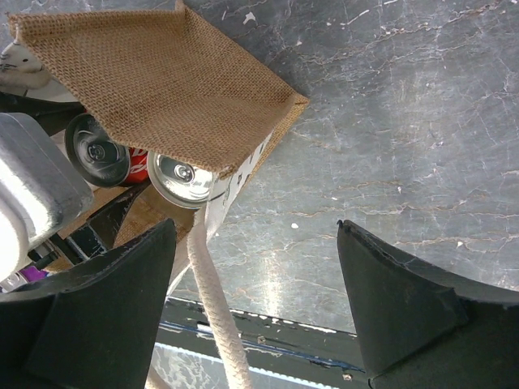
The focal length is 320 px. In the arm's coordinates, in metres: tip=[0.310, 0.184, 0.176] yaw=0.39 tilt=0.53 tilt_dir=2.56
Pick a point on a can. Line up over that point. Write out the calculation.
Can: at (105, 162)
Going straight down, the gripper lands at: (312, 138)
Gap right in the picture ≈ -0.126 m
Gap up in the picture ≈ 0.003 m
Picture right, in the arm's axes = (cos(yaw), sin(yaw)) = (cos(0.39), sin(0.39)) = (0.925, 0.380)
Picture up, in the arm's axes = (-sin(yaw), cos(yaw)) = (-0.380, 0.925)
Move = gap right × picture right + gap up × picture up = -0.126 × (0.925, 0.380) + 0.003 × (-0.380, 0.925) = (-0.118, -0.045) m
New position = tip + move = (0.310, 0.184) + (-0.118, -0.045) = (0.192, 0.139) m
Length of the move = √((-0.118)² + (-0.045)²) = 0.126 m
Lined up before moving (within 0.02 m)? 0.126 ≥ 0.02, so no
